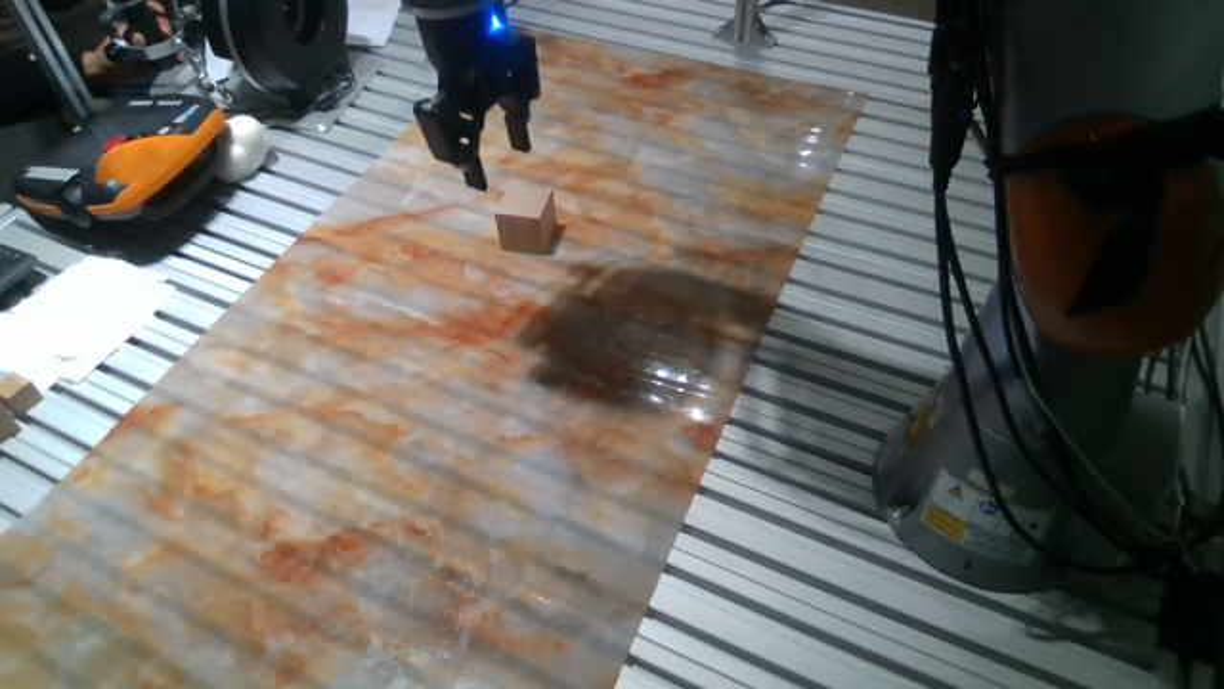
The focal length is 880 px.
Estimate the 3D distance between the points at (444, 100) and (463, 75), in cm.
2.6
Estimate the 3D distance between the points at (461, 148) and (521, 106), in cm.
8.0
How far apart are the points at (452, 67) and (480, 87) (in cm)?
3.3
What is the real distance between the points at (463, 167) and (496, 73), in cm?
8.6
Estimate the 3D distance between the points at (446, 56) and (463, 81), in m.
0.03
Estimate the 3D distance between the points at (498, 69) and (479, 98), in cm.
3.4
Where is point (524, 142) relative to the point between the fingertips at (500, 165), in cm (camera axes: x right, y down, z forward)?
2.3, -2.4, 1.1
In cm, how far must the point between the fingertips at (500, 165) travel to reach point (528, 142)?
3.7
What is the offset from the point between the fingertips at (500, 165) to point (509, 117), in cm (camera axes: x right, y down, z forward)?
0.9, -4.5, -0.1
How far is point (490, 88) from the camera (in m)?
0.77
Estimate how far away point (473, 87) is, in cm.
75.3
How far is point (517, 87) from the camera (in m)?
0.79
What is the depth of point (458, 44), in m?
0.71
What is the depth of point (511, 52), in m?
0.78
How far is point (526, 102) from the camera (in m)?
0.82
